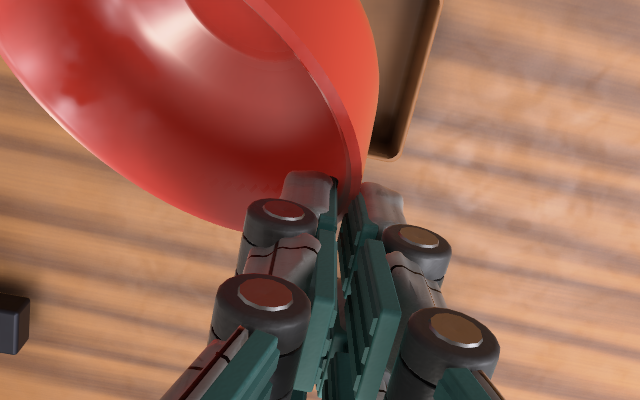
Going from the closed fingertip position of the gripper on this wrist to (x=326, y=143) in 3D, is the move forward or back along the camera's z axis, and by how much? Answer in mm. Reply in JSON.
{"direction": "forward", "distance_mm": 35}

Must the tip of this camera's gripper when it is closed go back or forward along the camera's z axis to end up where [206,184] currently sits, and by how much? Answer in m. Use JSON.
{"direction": "forward", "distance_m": 0.052}

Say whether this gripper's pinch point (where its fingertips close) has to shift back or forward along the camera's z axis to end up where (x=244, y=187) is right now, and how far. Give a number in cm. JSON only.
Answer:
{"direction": "forward", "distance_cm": 4.9}

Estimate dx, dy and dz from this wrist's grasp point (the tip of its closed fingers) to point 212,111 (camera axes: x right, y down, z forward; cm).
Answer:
(-3.7, -5.2, 5.7)

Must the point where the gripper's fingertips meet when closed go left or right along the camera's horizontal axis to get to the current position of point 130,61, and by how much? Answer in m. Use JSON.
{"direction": "left", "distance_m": 0.062}

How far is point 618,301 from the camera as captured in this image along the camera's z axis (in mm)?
612

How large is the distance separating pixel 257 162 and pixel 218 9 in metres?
0.049

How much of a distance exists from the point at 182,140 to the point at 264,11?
10.1cm

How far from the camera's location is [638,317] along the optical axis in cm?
61.9

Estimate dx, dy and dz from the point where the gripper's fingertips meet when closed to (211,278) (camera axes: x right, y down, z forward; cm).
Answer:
(-10.8, 5.5, 45.4)

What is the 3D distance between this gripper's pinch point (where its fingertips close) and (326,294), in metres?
0.048

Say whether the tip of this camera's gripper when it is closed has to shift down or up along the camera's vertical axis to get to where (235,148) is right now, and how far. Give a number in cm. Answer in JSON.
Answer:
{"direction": "up", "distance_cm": 4.0}

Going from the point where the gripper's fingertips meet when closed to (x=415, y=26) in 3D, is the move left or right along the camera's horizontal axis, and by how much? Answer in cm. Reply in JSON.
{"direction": "right", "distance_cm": 7.7}

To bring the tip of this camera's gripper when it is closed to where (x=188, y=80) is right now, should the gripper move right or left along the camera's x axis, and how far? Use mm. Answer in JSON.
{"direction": "left", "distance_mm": 45}

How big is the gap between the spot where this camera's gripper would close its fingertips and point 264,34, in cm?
8.2

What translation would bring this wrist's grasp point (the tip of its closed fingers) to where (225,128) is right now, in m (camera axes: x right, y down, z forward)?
(-0.033, -0.046, 0.057)

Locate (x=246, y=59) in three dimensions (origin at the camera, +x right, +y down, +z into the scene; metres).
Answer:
(-0.023, -0.045, 0.195)

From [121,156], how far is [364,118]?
0.096 m

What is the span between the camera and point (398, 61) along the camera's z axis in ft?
1.695

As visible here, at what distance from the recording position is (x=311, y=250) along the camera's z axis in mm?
113
